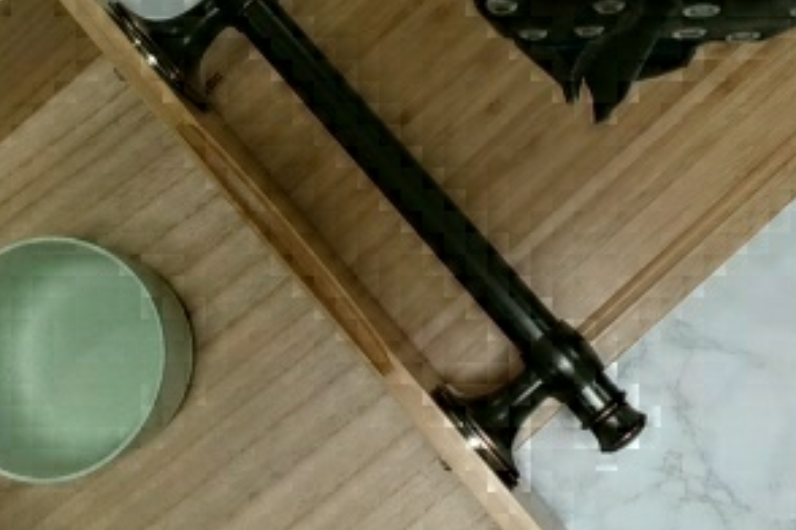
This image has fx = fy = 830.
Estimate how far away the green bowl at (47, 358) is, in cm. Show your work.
Real size ≈ 11.3 cm
Edge pixels: (63, 239), (63, 479)
Apparent size = 479 - 239 = 240 px
Depth = focal length × real size / apparent size = 830 × 11.3 / 240 = 39.1 cm
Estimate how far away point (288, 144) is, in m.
0.448
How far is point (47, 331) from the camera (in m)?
0.430
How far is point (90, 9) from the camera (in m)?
0.343
